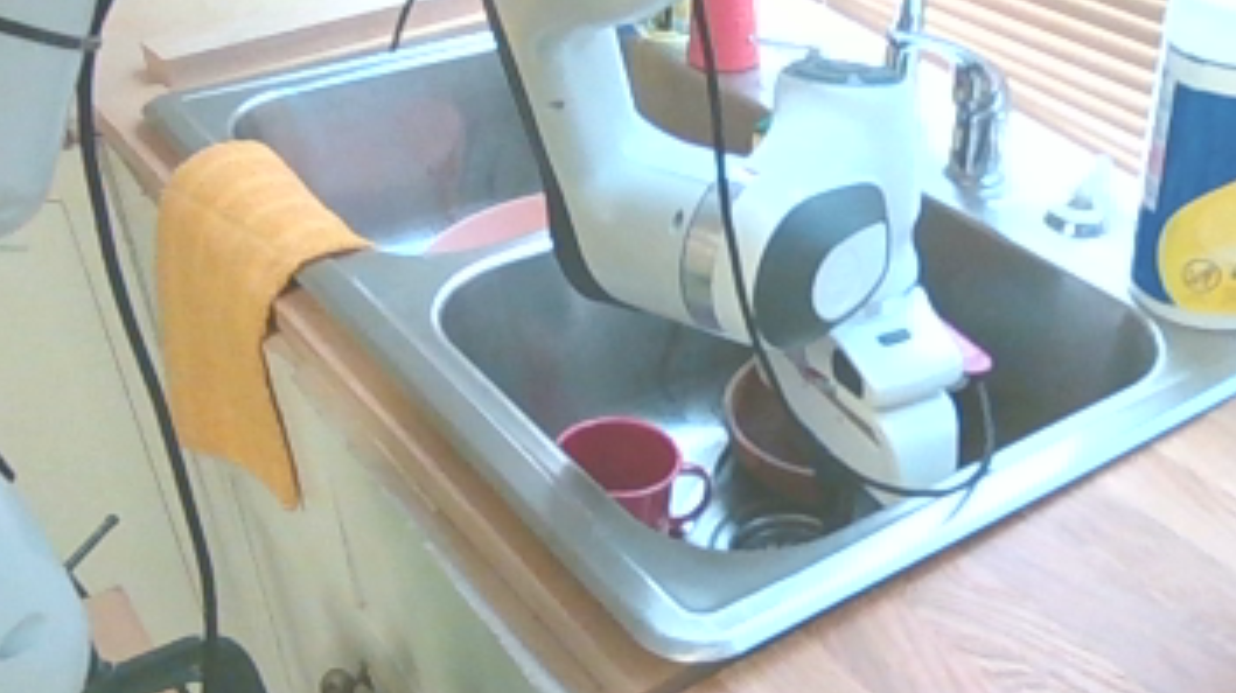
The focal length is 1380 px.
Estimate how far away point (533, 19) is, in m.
0.600
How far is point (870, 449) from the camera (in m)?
0.832
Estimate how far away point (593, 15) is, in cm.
56.6
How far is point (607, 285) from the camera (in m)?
0.750
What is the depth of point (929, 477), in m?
0.805
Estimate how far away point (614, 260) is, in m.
0.734
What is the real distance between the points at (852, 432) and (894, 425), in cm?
6.5
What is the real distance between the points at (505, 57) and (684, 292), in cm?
14.5
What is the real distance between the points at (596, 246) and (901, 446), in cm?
20.5
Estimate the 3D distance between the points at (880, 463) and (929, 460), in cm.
3.6
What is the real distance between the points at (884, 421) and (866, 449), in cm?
5.3
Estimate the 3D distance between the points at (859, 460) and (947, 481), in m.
0.063
